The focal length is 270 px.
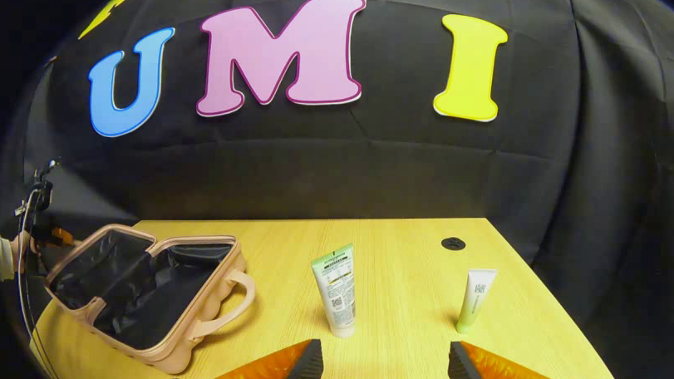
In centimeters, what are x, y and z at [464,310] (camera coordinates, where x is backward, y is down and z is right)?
(-28.3, 17.6, 16.3)

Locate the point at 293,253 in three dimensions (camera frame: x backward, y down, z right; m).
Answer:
(-0.537, 0.149, -0.093)

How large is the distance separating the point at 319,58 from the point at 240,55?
17.1 centimetres

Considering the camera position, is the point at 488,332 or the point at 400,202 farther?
the point at 400,202

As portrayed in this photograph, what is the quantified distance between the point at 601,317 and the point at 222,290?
949 mm

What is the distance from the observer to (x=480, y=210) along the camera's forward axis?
63.0 centimetres

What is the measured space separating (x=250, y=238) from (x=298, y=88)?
395mm

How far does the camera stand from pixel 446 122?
53.3 cm

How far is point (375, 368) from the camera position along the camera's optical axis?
253mm

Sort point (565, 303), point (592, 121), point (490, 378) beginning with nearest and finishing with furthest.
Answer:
1. point (490, 378)
2. point (592, 121)
3. point (565, 303)

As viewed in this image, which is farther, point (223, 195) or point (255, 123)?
point (223, 195)

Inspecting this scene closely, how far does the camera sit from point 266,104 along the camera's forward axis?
52.7 centimetres

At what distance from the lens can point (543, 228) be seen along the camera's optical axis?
0.625 meters

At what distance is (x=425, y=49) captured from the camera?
46.8 cm

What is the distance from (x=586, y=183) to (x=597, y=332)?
513 mm

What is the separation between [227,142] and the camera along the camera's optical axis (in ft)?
1.868

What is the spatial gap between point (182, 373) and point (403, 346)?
0.320 m

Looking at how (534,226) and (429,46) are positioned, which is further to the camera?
(534,226)

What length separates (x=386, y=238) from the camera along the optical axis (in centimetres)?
57.9

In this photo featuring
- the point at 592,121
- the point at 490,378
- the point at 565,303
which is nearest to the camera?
the point at 490,378

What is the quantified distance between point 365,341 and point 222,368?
0.207 m

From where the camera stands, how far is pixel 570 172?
53.5cm

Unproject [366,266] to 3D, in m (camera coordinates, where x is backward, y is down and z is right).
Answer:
(-0.479, 0.164, 0.054)
